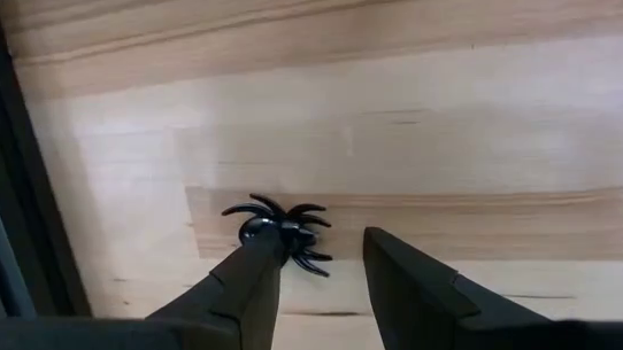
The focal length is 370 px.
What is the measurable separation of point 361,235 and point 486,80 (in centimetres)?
5.0

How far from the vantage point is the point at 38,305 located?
0.113m

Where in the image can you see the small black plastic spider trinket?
(283, 232)

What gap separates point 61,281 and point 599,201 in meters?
0.159

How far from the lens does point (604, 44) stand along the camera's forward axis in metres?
0.081

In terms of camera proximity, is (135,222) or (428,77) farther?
(135,222)

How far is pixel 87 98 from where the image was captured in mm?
103

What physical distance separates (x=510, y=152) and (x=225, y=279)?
72 millimetres

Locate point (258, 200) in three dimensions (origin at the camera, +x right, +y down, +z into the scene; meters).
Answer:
(-0.015, 0.007, 0.105)

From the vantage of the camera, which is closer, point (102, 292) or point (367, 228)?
point (367, 228)

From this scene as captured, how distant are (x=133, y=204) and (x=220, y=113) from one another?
42 millimetres

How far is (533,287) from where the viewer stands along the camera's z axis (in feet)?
0.333

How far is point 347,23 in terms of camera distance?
87 mm

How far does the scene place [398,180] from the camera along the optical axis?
0.098 meters

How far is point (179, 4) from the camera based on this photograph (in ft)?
0.299

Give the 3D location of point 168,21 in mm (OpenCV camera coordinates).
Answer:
(-36, -39, 93)

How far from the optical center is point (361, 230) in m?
0.104
